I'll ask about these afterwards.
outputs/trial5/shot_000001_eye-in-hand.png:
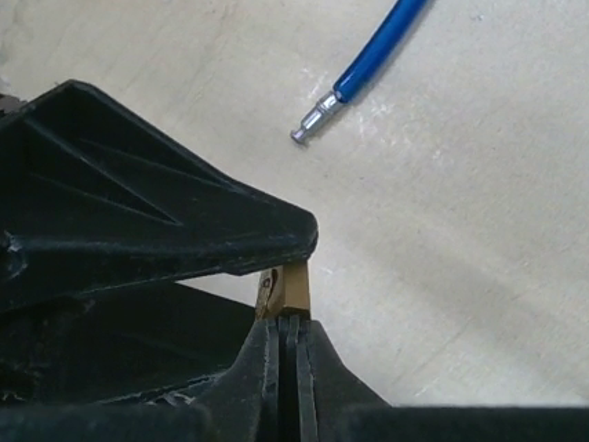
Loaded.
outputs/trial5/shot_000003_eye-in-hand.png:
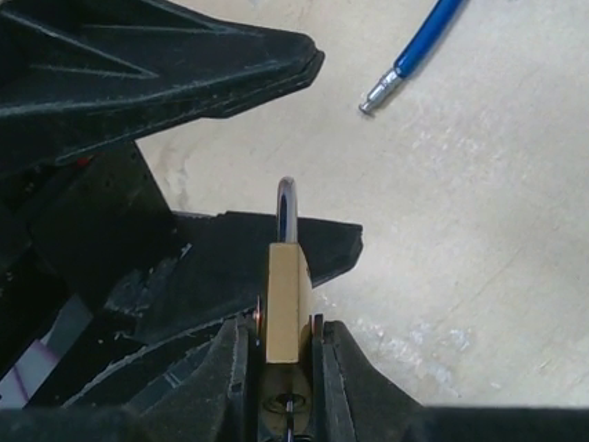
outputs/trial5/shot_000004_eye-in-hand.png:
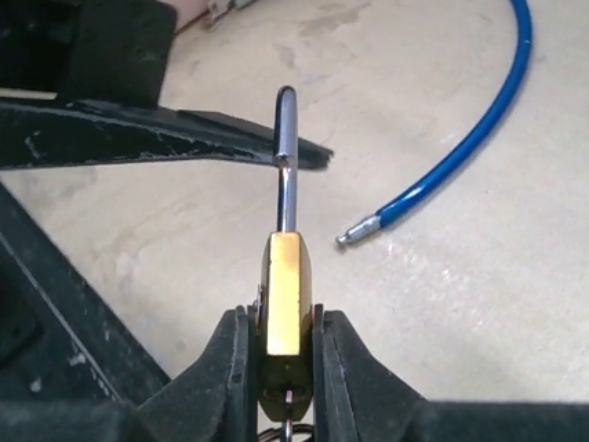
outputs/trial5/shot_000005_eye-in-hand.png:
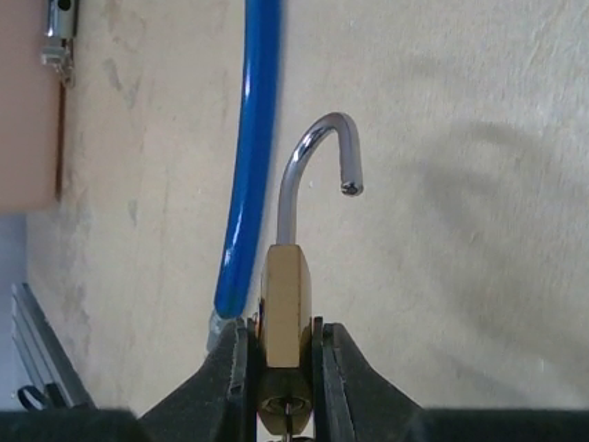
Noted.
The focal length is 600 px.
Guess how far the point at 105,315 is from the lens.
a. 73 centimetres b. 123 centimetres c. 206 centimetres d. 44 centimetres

d

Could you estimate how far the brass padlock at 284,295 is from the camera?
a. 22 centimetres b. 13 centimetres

b

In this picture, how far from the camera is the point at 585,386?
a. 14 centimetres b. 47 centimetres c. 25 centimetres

a

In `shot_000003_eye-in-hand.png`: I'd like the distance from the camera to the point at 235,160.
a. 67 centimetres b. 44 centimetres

b

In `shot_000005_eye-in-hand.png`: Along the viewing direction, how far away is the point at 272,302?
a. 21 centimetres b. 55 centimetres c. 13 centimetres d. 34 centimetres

c

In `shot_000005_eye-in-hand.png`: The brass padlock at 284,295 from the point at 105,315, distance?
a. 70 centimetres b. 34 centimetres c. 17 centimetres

b

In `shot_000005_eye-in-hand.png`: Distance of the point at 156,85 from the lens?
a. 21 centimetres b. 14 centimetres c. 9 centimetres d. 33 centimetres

d

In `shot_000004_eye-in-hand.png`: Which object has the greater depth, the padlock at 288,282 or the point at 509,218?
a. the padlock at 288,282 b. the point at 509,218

b

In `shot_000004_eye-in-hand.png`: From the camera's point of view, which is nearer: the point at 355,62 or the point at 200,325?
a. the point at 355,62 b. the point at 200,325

b

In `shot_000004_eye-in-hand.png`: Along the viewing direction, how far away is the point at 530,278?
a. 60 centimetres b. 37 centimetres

b

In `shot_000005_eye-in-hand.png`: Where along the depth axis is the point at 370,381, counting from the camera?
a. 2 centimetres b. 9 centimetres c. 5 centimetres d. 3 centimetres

b

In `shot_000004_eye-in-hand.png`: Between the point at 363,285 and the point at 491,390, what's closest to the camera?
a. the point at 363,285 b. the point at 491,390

b

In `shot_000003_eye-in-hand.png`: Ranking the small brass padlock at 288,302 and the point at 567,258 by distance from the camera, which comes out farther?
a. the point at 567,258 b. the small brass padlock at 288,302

a

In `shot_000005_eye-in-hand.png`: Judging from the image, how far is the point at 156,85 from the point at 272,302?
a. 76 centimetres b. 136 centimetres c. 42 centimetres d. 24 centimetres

d

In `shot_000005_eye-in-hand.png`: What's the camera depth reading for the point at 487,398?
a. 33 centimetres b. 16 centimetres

b

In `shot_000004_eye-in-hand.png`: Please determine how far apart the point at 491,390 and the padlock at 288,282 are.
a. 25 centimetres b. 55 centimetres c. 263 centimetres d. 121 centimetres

a

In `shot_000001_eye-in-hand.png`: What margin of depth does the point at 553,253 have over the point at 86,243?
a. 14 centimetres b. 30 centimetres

a

